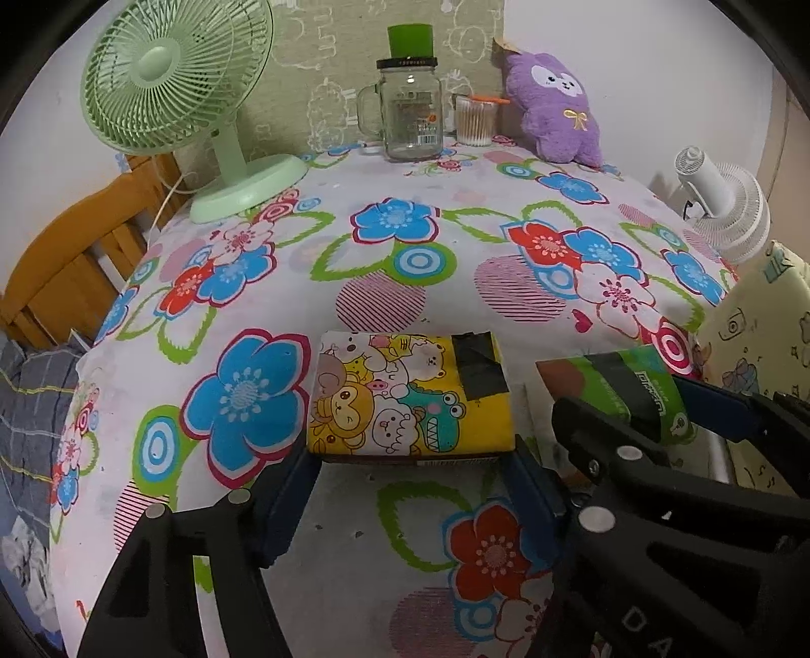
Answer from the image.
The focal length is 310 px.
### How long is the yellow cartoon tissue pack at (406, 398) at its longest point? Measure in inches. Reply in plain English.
I'd say 2.8 in.

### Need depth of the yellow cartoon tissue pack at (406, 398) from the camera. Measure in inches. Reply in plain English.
4.3 in from the camera.

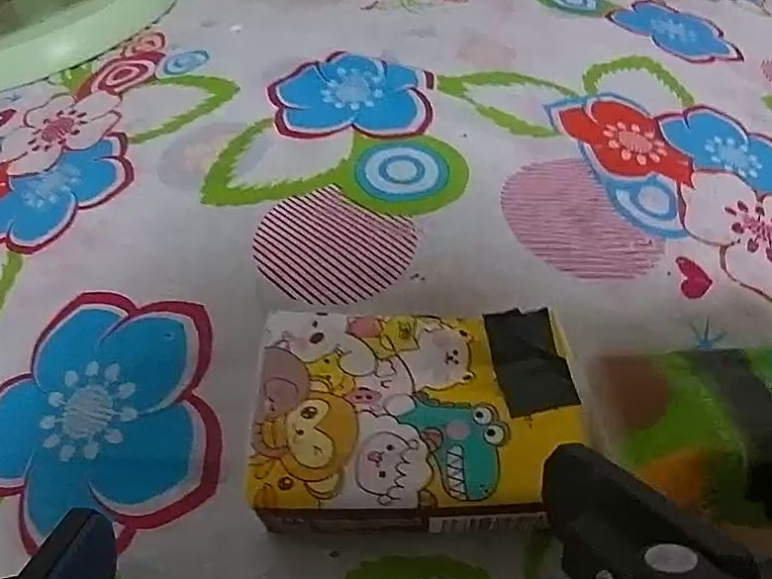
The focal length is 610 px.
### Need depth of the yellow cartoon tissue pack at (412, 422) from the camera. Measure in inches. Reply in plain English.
5.1 in from the camera.

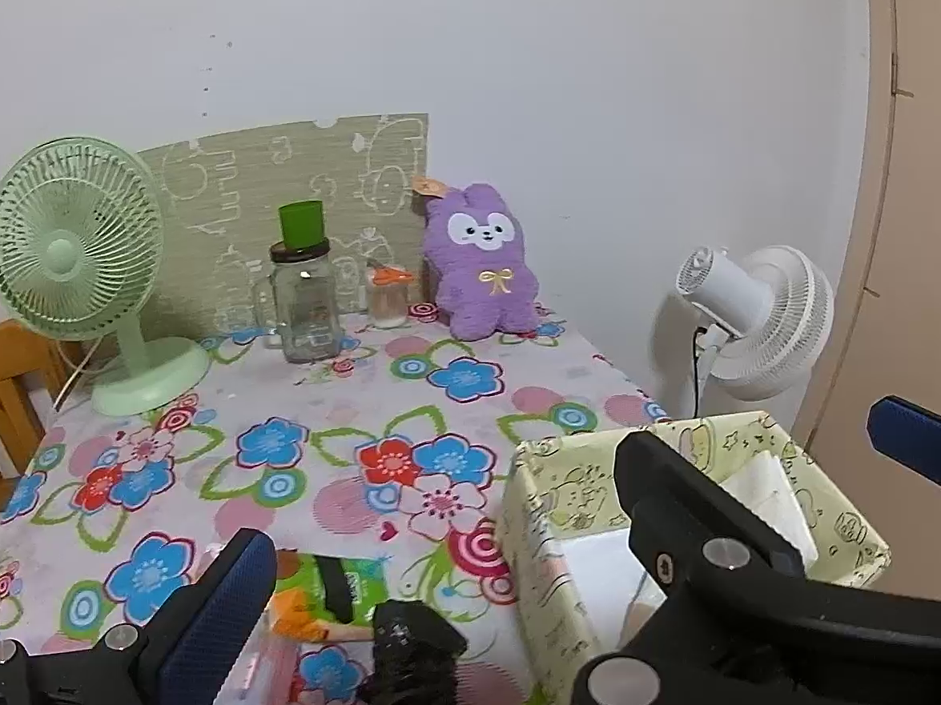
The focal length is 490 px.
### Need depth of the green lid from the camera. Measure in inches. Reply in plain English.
19.3 in from the camera.

